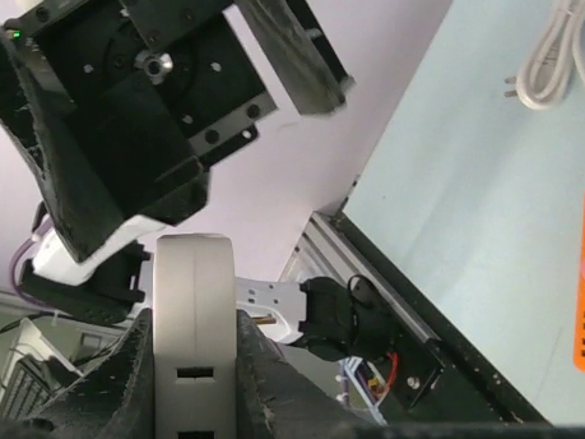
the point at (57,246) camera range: 46.5 centimetres
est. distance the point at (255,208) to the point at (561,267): 50.6 centimetres
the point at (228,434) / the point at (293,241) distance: 90.5 centimetres
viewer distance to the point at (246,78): 23.4 centimetres
